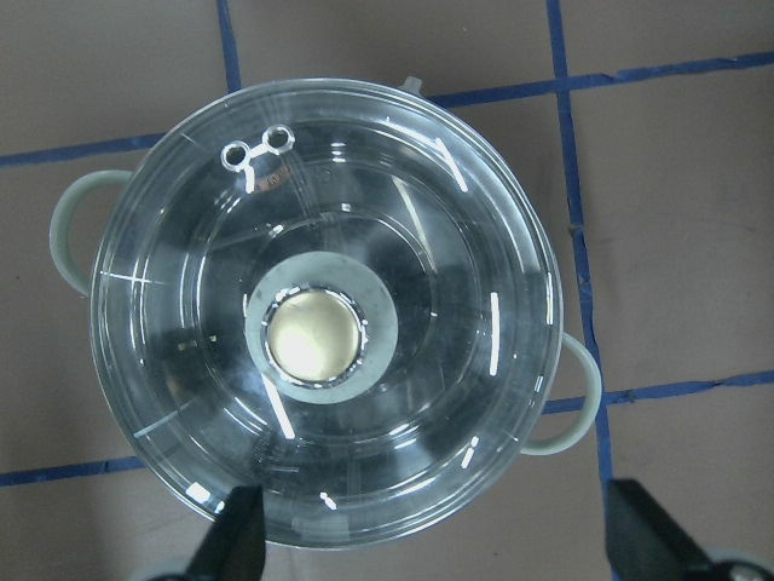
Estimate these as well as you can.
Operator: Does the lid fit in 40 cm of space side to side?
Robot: yes
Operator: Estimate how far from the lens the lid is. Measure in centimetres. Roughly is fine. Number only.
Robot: 23
